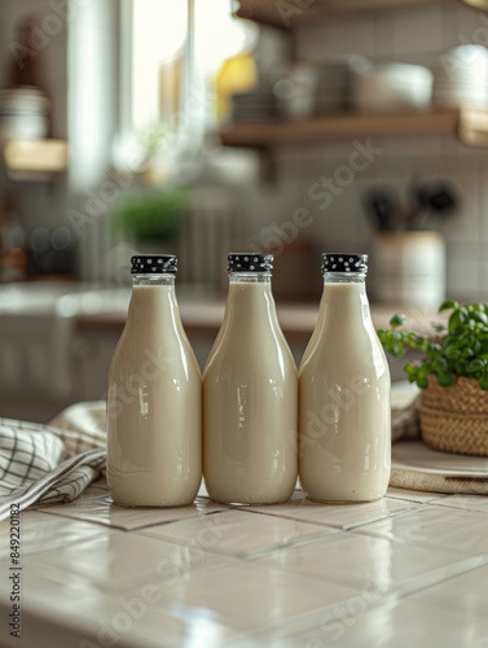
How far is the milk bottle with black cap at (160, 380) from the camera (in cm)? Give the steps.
Endpoints: (153, 255), (153, 508)
Real span ≈ 21.4 cm
Apparent span = 508 − 255 = 253 px
Focal length ≈ 1300 px
Depth = focal length × real span / apparent span = 1300 × 21.4 / 253 = 110.0 cm
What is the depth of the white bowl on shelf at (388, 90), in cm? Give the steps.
Endpoints: (352, 87), (432, 87)
Real span ≈ 16.9 cm
Apparent span = 432 − 352 = 80 px
Depth = focal length × real span / apparent span = 1300 × 16.9 / 80 = 274.6 cm
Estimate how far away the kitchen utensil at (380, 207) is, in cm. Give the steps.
Endpoints: (382, 187), (382, 233)
Real span ≈ 10.6 cm
Apparent span = 233 − 187 = 46 px
Depth = focal length × real span / apparent span = 1300 × 10.6 / 46 = 299.6 cm
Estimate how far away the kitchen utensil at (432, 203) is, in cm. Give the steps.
Endpoints: (407, 206), (458, 206)
Real span ≈ 11.6 cm
Apparent span = 458 − 407 = 51 px
Depth = focal length × real span / apparent span = 1300 × 11.6 / 51 = 295.7 cm
